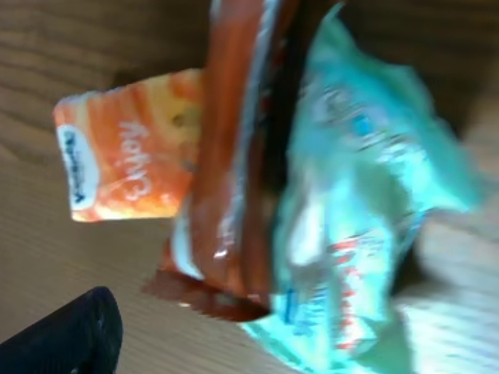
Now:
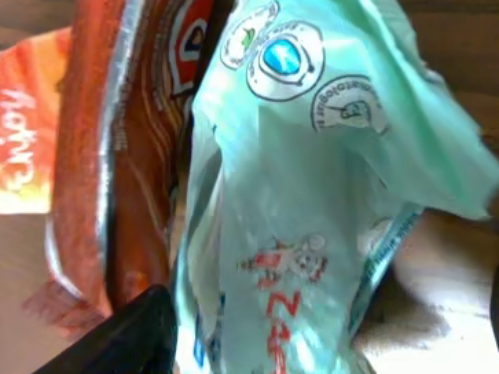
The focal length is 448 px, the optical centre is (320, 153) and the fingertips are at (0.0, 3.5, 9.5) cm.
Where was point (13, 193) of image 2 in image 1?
[130, 203]
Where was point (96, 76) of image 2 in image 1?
[230, 122]
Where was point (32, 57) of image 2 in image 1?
[147, 96]
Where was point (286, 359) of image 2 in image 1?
[352, 310]
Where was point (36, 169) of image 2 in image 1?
[153, 184]
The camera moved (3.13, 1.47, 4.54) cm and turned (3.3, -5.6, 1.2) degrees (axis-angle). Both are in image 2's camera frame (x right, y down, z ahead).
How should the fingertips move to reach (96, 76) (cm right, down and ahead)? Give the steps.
In image 1: (230, 122)
Lens distortion: small
Without the rotation = (230, 122) rotated by (-3.3, 5.6, -1.2) degrees = (275, 150)
Parallax in x = 275 − 96 = 179 px
Pixels from centre = 275 − 320 = -45 px
Depth = (focal length × move right − pixels from centre × move ahead) / parallax = (448 × 3.13 − (-45) × 4.54) / 179 = (1402.24 − (-204.3)) / 179 = 1606.54 / 179 = 9.0 cm
Right of the camera = (x − centre x) × depth / focal length = (96 − 320) × 9.0 / 448 = -4.5 cm
Down from the camera = (y − centre y) × depth / focal length = (76 − 153) × 9.0 / 448 = -1.5 cm
From the fingertips = (right, down, depth) − fingertips = (-4.5, -1.5, 9.0) − (0.0, 3.5, 9.5) = (-4.5, -5.0, -0.5) cm
Between the fingers? no
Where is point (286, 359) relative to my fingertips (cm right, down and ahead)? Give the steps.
In image 1: (352, 310)
Lens distortion: small
Without the rotation = (352, 310) rotated by (-3.3, 5.6, -1.2) degrees = (401, 341)
Parallax in x = 401 − 286 = 115 px
Pixels from centre = 401 − 320 = 81 px
Depth = (focal length × move right − pixels from centre × move ahead) / parallax = (448 × 3.13 − 81 × 4.54) / 115 = (1402.24 − 367.74) / 115 = 1034.5 / 115 = 9.0 cm
Right of the camera = (x − centre x) × depth / focal length = (286 − 320) × 9.0 / 448 = -0.7 cm
Down from the camera = (y − centre y) × depth / focal length = (359 − 153) × 9.0 / 448 = 4.1 cm
From the fingertips = (right, down, depth) − fingertips = (-0.7, 4.1, 9.0) − (0.0, 3.5, 9.5) = (-0.7, 0.6, -0.5) cm
Between the fingers? yes
